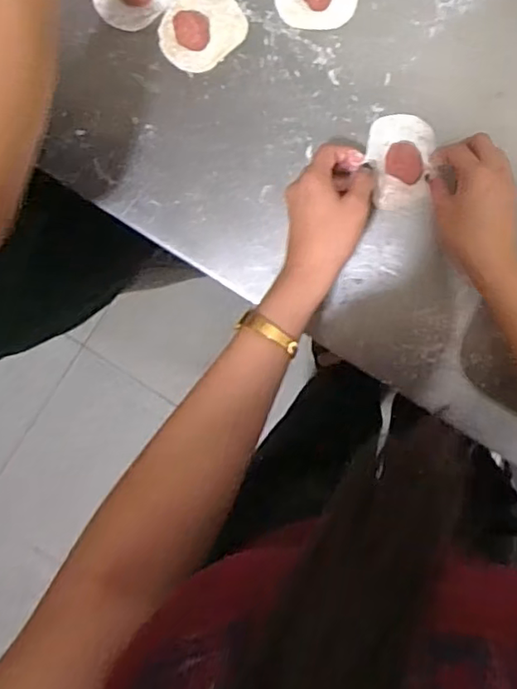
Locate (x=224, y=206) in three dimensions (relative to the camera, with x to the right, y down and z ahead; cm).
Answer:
(-3.4, -12.9, 54.2)

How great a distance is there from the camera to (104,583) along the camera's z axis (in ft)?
1.21

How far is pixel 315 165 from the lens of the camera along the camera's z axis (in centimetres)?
45.9

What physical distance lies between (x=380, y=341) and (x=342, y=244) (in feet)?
0.40

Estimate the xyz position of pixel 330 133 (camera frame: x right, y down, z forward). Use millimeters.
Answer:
(62, -193, 505)

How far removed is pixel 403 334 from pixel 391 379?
0.135 feet

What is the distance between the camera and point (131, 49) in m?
0.53

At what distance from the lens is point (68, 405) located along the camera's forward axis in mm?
1600

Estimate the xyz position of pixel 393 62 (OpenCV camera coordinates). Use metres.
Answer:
(0.120, -0.261, 0.479)

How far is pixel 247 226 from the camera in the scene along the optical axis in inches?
21.38

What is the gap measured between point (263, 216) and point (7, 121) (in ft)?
0.73

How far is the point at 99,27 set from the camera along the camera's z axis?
1.761 feet

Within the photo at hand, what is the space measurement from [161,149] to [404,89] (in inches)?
9.39

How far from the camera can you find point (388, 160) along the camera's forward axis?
0.49 m

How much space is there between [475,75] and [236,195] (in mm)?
255

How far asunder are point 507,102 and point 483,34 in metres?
0.07

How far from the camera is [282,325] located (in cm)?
42.9

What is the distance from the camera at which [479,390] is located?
0.51 metres
